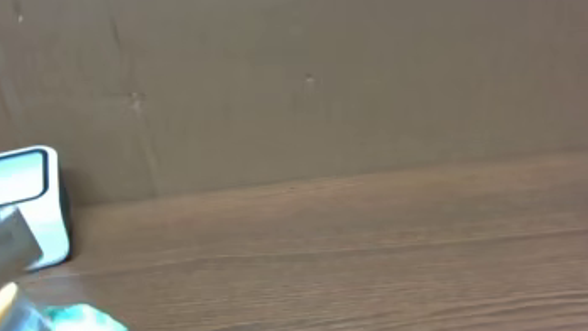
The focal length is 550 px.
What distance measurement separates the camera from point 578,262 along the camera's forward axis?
43.5cm

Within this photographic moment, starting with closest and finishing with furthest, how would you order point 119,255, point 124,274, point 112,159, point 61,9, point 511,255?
point 511,255, point 124,274, point 119,255, point 61,9, point 112,159

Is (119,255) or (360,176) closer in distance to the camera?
(119,255)

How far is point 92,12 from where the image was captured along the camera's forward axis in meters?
0.567

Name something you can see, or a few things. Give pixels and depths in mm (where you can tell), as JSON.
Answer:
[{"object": "cardboard wall", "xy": [392, 41], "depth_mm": 585}, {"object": "scanner", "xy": [22, 200]}]

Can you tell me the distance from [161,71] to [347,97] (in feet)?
0.664

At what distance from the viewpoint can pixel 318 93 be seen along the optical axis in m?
0.604

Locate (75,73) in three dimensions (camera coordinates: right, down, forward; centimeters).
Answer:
(-24.0, -10.1, 59.0)

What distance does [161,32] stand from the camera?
0.576m

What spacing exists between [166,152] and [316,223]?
0.670 ft

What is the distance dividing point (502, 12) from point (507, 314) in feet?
1.068

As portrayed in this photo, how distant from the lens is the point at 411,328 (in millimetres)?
382

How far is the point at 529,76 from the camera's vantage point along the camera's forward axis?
0.602 metres

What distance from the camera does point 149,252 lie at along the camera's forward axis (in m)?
0.523

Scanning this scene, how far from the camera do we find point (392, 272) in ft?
1.466

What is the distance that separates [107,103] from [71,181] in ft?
0.363

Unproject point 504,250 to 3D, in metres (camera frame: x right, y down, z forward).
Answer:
(0.171, 0.071, 0.460)

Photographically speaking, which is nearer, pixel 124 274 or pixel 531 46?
pixel 124 274
